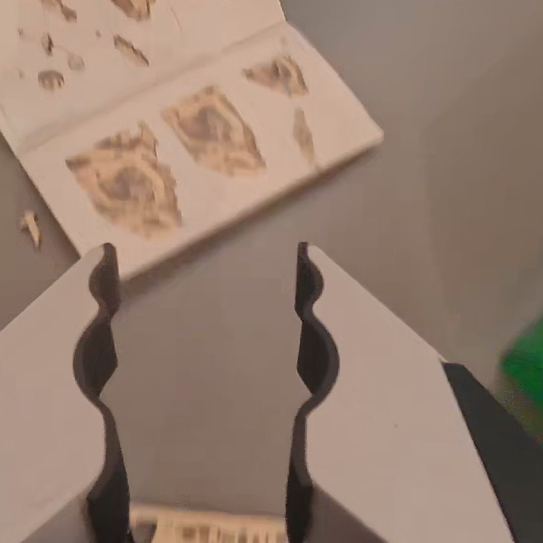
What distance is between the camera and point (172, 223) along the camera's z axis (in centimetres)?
23.6

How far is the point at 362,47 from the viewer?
12.30 inches

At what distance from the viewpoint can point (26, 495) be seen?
64mm

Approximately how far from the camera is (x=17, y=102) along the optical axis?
0.791ft

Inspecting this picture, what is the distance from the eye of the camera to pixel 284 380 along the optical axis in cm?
24.6

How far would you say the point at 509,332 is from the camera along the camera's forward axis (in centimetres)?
27.8
